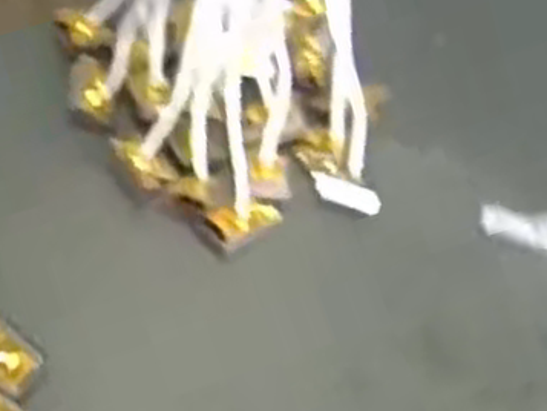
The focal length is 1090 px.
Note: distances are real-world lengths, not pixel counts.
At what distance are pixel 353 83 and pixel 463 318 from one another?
13.7 centimetres

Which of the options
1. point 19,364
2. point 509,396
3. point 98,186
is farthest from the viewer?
point 98,186

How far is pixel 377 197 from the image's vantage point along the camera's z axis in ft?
1.97

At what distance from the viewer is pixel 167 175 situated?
0.59 metres

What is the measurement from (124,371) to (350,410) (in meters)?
0.12

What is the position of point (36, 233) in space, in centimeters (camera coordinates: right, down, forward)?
(-13.5, 1.6, 61.6)

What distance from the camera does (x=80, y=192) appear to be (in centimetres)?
62.2

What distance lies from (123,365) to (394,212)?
169 mm

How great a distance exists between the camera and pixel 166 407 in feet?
1.90

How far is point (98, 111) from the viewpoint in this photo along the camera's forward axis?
0.62 metres

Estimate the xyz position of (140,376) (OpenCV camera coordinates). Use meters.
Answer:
(-0.072, 0.093, 0.586)

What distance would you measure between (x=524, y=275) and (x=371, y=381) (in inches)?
3.94

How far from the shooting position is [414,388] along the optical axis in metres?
0.57

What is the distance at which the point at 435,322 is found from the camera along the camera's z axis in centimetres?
57.8

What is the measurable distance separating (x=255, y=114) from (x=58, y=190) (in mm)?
120

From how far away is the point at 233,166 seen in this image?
59.3 cm

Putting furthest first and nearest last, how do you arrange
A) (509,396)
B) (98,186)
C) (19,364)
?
(98,186), (509,396), (19,364)

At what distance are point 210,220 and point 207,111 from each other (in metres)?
0.06

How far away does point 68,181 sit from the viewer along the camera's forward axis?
2.042ft

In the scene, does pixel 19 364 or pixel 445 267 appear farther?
pixel 445 267

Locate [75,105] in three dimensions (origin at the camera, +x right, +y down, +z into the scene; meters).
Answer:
(-0.109, -0.056, 0.605)

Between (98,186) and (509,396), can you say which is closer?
(509,396)

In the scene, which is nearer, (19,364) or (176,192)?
(19,364)
